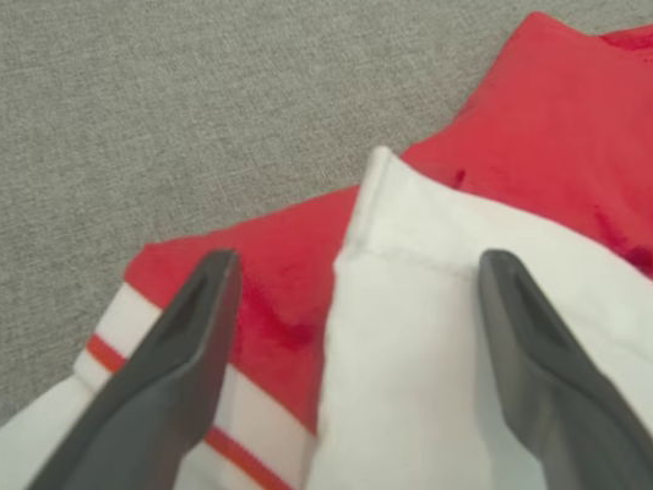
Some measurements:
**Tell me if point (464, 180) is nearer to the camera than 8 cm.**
no

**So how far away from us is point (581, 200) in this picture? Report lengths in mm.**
Point (581, 200) sits about 158 mm away.

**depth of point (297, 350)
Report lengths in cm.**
Depth: 12.1 cm.

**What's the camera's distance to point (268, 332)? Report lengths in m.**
Maybe 0.124 m.

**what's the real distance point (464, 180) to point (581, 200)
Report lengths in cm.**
That's roughly 3.4 cm.

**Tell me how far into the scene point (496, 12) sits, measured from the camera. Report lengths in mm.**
Around 231 mm.

